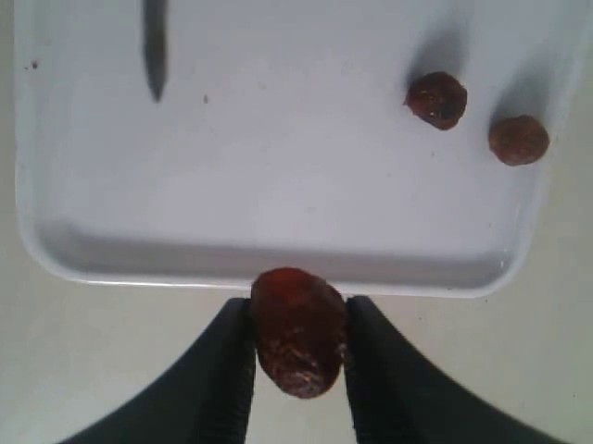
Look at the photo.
Between the point at column 88, row 56 and the point at column 212, row 206, the greater distance from the camera belongs to the point at column 212, row 206.
Between the point at column 60, row 289 and the point at column 212, row 206, the distance is 8.3 centimetres.
Looking at the point at column 559, row 287 and the point at column 60, row 289, the one further back is the point at column 559, row 287.
The camera sees the point at column 237, row 219 at a depth of 23.0 centimetres.
In the real scene, the point at column 485, row 75 and the point at column 88, row 56 are separated by 18.9 centimetres, point to point.
The point at column 485, row 75 sits 23.4 centimetres from the camera.
The photo places the point at column 144, row 184 at a depth of 21.6 centimetres.
